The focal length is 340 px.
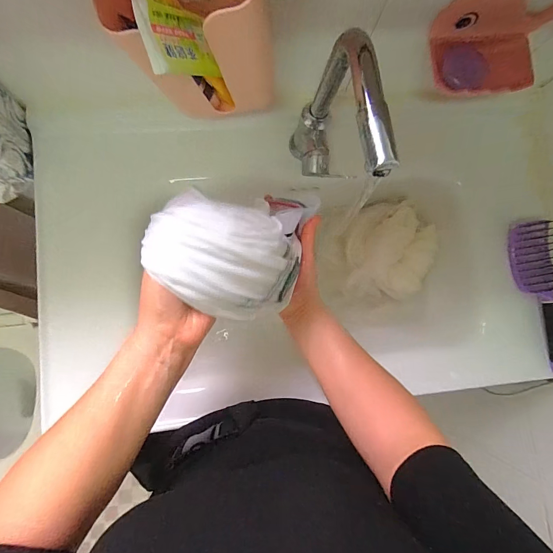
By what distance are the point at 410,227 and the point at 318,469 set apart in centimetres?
40.2

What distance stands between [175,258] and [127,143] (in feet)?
1.10

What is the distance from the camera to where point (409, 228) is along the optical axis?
56.9 cm

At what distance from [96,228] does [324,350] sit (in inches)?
15.59

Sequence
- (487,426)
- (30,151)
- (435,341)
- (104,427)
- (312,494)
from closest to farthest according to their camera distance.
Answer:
(104,427) → (312,494) → (30,151) → (435,341) → (487,426)

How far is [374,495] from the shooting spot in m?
0.33

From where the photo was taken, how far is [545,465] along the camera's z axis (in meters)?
0.67

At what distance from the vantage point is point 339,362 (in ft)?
1.30

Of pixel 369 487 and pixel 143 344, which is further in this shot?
pixel 369 487

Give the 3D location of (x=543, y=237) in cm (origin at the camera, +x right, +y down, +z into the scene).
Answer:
(42.8, -6.2, 53.8)

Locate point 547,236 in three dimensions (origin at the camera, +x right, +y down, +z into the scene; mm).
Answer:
(435, -64, 539)

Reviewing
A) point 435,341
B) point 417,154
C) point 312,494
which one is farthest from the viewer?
point 417,154

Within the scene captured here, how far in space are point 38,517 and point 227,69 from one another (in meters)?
0.46

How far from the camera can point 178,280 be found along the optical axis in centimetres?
28.1

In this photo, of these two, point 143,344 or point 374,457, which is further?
point 374,457

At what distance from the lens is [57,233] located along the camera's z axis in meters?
0.49

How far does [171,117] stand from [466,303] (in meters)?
0.56

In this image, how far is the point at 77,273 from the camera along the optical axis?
0.51 m

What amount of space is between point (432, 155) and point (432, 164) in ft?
0.06

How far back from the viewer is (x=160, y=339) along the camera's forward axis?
0.959 feet

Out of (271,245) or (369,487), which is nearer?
(271,245)

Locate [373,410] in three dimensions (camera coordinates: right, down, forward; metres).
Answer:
(0.105, 0.146, 0.366)

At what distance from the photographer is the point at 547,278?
53.5cm
